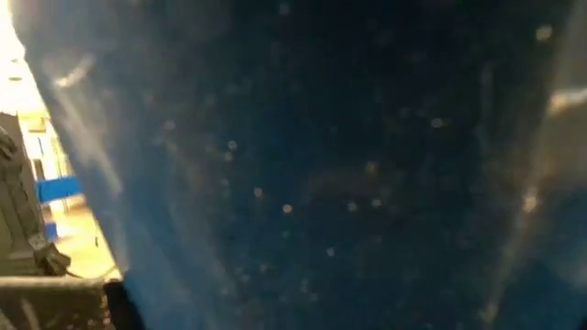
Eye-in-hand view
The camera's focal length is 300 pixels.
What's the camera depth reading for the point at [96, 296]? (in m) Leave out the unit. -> 0.034
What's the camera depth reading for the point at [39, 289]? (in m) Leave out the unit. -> 0.034
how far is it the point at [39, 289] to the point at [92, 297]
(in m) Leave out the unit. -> 0.006
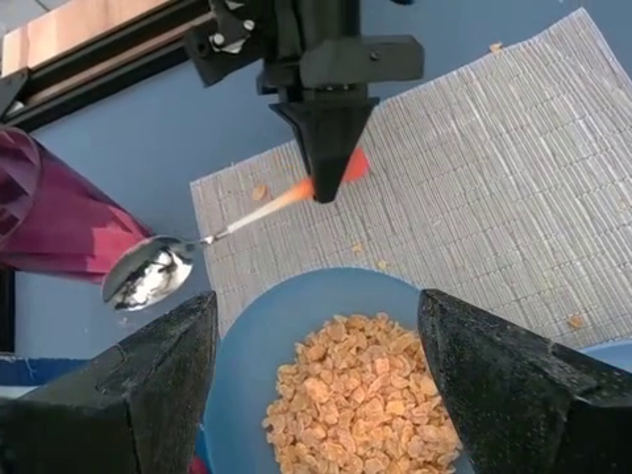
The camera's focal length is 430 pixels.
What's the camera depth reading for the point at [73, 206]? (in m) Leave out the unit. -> 0.274
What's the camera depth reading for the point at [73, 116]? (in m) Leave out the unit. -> 0.478
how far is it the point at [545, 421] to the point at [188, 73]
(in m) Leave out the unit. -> 0.476
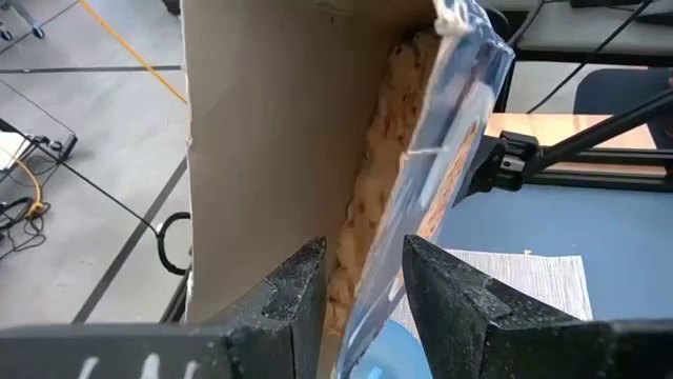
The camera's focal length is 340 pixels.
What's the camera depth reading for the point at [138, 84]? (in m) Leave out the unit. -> 2.803
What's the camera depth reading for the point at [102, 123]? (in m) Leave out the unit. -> 2.517
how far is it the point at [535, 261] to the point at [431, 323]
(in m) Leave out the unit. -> 0.481
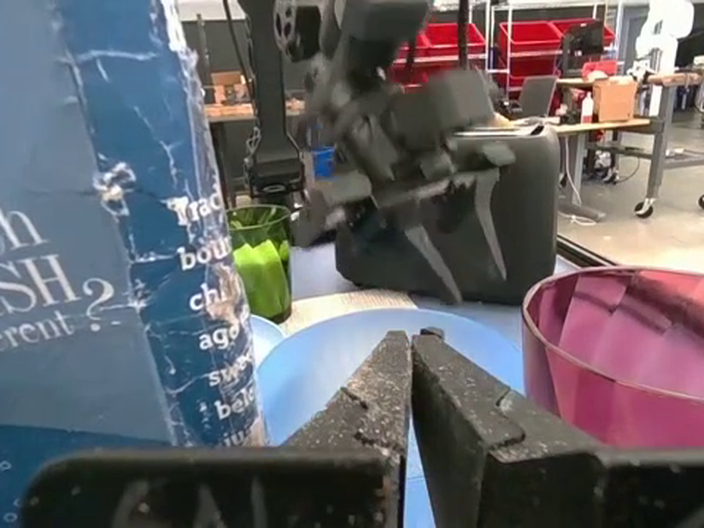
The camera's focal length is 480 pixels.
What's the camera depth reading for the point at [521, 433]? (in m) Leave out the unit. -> 0.060
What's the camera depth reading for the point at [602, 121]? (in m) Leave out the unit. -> 2.762
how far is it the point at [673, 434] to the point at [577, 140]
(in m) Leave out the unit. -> 3.292
